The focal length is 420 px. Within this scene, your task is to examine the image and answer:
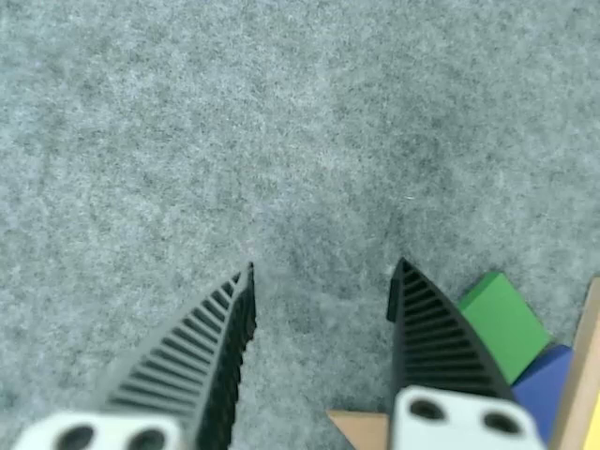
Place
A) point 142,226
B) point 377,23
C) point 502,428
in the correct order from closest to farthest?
point 502,428, point 142,226, point 377,23

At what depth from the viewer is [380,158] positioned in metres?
0.18

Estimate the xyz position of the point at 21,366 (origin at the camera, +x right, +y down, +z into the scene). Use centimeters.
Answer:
(-9.9, 5.0, 15.2)

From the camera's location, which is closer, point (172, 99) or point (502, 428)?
point (502, 428)

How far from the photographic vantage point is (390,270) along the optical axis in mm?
174

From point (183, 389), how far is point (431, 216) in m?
0.13

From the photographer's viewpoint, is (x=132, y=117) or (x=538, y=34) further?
(x=538, y=34)

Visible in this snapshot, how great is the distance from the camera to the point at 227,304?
4.36 inches

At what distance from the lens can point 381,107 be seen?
18.1 cm

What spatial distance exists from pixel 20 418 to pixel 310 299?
0.11 meters

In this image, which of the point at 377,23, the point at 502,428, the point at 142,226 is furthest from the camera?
the point at 377,23

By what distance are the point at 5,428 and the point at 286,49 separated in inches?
7.01

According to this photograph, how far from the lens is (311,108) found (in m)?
0.18

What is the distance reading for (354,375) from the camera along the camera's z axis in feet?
0.56

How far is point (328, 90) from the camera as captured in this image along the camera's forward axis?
178 millimetres

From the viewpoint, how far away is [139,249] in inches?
6.30

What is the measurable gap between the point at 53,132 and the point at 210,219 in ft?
0.22

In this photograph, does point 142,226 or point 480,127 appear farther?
point 480,127

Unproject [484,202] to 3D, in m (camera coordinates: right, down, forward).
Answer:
(0.080, -0.011, 0.184)

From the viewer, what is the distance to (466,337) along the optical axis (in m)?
0.10

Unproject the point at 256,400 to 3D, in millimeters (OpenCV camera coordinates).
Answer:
(-16, 67, 163)

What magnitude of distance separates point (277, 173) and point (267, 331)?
0.06 metres

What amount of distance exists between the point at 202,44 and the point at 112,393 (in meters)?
0.14
